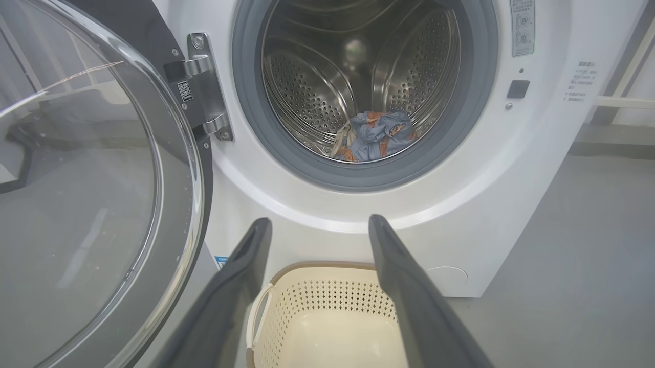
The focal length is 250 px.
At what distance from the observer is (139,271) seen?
0.242 metres

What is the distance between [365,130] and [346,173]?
103mm

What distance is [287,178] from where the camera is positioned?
1.302ft

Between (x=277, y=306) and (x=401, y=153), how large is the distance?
351mm

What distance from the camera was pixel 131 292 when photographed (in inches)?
9.09

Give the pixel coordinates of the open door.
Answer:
(87, 193)

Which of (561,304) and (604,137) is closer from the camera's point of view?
(561,304)

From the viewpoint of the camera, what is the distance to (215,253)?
491 millimetres

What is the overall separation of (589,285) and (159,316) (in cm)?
83.4

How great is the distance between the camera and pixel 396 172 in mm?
383

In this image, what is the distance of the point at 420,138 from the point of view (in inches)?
15.42

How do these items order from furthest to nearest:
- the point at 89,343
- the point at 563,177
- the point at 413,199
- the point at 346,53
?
the point at 563,177
the point at 346,53
the point at 413,199
the point at 89,343

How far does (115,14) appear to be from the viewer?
18.8 cm

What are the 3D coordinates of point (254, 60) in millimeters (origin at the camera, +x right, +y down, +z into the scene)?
(-88, -142, 299)

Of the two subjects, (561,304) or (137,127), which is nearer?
(137,127)

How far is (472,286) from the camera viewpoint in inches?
19.38

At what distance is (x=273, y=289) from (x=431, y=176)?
326mm

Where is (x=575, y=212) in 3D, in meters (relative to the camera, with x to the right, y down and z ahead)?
(0.784, 0.110, 0.766)
